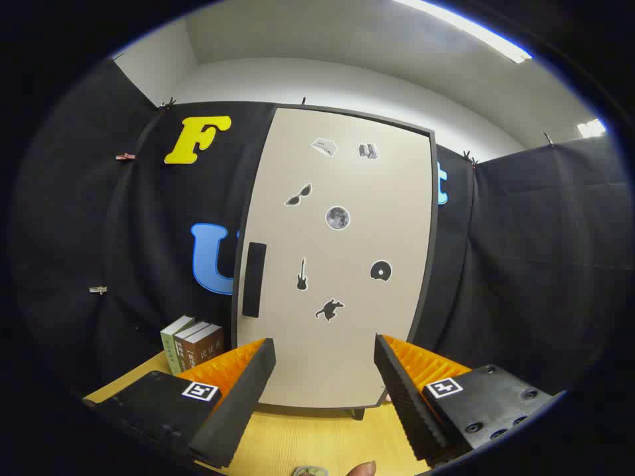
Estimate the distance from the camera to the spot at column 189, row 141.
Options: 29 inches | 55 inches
29 inches
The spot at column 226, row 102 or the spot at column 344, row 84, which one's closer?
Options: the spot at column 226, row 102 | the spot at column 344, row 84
the spot at column 226, row 102
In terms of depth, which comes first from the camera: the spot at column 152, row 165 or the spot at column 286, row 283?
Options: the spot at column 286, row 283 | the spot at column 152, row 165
the spot at column 286, row 283
